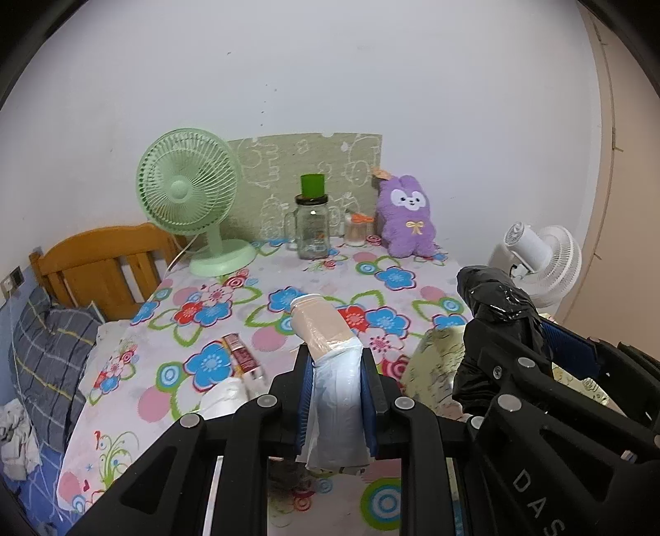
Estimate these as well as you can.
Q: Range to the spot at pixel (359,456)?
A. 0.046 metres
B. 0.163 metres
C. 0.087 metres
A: C
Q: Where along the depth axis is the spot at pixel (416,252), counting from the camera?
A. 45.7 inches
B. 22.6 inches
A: B
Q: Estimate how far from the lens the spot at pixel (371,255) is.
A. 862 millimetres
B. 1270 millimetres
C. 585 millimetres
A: C
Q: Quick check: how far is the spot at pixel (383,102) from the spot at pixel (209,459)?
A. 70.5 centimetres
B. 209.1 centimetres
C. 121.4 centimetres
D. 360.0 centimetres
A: A
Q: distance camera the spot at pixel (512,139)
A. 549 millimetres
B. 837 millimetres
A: A
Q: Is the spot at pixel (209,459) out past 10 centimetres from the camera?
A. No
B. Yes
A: A
